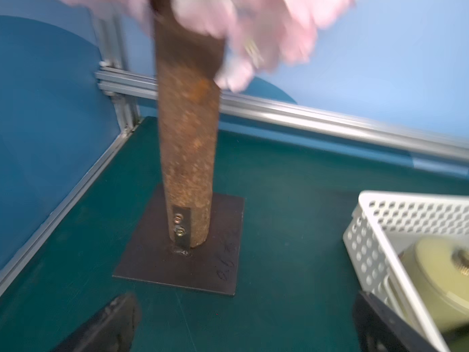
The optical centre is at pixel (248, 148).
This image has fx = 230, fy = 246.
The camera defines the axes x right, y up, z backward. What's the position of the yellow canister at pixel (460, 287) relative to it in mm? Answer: (193, -101, -203)
